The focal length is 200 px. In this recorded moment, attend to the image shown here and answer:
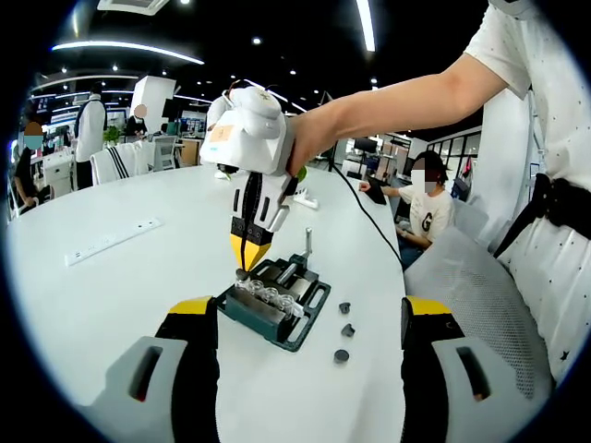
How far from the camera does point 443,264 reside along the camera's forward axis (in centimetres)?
31.4

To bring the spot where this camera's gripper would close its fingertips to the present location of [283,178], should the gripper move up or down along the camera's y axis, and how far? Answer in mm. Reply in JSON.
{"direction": "up", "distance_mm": 98}

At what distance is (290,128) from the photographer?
18.2 cm

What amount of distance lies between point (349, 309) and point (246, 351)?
0.583 ft

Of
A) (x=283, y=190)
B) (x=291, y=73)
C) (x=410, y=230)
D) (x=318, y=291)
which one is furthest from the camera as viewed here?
(x=291, y=73)

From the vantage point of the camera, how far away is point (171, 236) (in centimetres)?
36.5

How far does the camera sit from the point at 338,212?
0.751 m

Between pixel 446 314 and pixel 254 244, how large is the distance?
7.81 inches

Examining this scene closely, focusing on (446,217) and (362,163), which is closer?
(446,217)

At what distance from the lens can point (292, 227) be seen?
1.785ft

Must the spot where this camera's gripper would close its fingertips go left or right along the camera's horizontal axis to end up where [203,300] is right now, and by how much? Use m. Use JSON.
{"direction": "left", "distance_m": 0.061}

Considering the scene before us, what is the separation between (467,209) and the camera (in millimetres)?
1023

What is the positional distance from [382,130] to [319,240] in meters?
0.345

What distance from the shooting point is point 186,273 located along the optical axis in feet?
0.924

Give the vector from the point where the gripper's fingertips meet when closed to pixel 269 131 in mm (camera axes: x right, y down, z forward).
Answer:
(-34, -129, 33)

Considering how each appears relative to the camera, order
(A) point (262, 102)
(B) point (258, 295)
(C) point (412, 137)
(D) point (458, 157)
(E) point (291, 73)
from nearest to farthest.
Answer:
1. (A) point (262, 102)
2. (B) point (258, 295)
3. (D) point (458, 157)
4. (E) point (291, 73)
5. (C) point (412, 137)

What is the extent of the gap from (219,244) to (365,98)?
382 millimetres

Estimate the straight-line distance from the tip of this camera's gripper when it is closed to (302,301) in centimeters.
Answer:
17.0

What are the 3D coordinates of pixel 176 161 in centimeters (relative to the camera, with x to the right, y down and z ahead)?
(-220.2, -93.4, 271.6)

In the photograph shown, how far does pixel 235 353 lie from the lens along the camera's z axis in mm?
180

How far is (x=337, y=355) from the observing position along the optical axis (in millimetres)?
192

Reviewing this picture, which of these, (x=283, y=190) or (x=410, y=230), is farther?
(x=410, y=230)

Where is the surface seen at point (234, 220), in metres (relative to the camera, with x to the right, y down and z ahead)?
(-0.089, 0.004, 0.231)

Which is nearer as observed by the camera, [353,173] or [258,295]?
[258,295]

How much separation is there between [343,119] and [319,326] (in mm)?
275

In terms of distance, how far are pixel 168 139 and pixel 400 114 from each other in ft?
10.907

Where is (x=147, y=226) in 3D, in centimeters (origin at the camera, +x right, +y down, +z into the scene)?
(-39.7, 2.5, 37.0)
